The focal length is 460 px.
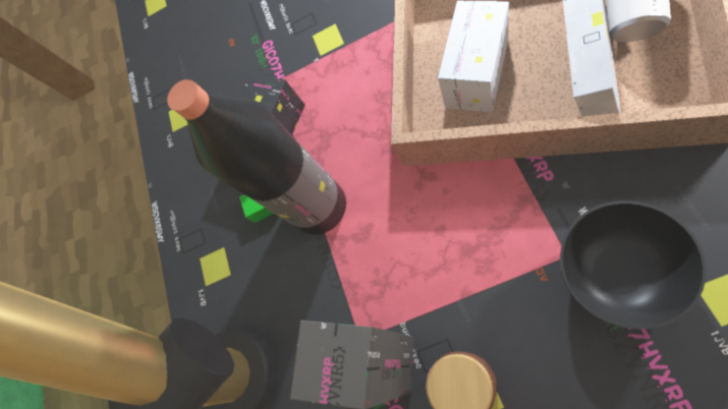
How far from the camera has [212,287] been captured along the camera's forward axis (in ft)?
2.240

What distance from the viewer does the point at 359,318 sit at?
0.603 meters

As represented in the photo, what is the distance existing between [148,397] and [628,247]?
54.9 cm

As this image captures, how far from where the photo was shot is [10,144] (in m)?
2.119

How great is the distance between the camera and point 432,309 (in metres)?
0.580

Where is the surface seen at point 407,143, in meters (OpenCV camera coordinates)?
(0.056, -0.078, 0.585)

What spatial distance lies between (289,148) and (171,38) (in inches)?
21.69

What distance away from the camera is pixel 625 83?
597 millimetres

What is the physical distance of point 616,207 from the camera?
0.509m

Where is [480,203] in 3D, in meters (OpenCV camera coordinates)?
(0.155, -0.001, 0.605)

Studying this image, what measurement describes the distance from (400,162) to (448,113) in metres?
0.098

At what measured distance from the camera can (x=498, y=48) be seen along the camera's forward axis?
0.579 meters

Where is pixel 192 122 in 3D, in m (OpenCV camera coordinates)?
(-0.152, -0.073, 0.406)

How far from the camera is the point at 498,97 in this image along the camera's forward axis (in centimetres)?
64.2

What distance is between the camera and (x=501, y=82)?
2.126 ft
